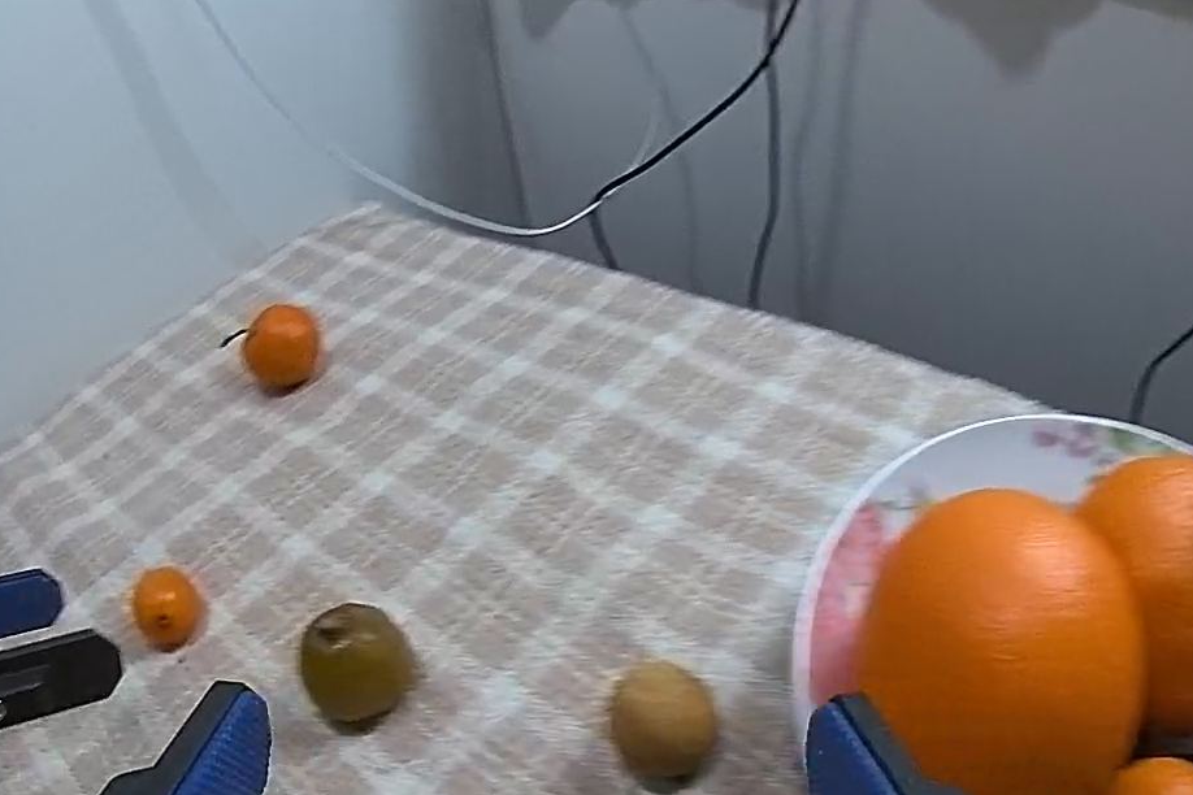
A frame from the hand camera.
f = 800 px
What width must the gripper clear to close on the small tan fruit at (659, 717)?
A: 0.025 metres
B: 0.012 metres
A
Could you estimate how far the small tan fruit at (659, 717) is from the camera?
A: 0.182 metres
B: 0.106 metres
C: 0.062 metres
A
